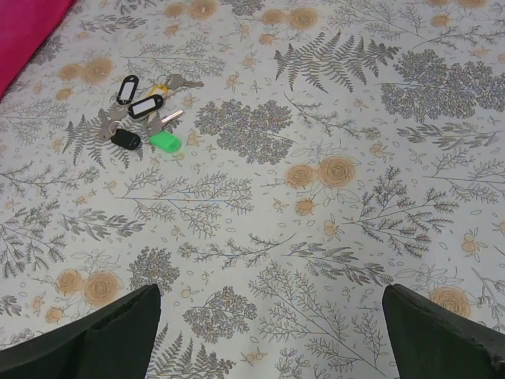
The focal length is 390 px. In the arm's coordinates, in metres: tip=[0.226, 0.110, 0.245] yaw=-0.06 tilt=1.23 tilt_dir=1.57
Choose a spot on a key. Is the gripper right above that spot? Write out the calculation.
Key: at (176, 80)
Going straight down, the gripper lands at: (310, 349)
Offset right in the image: about -0.166 m
Offset up in the image: about 0.341 m
Image right, in the arm's axes = (cos(yaw), sin(yaw)) = (cos(-0.06), sin(-0.06)) = (0.998, -0.060)
Image up, in the arm's axes = (-sin(yaw), cos(yaw)) = (0.060, 0.998)
Move = offset right * image right + offset up * image up = -0.166 * (0.998, -0.060) + 0.341 * (0.060, 0.998) = (-0.145, 0.350) m
Target = tip + move = (0.226, 0.110) + (-0.145, 0.350) = (0.081, 0.460) m
Distance to move = sqrt((-0.145)^2 + 0.350^2) = 0.379 m
Lined up (within 0.02 m)? 0.379 >= 0.02, so no
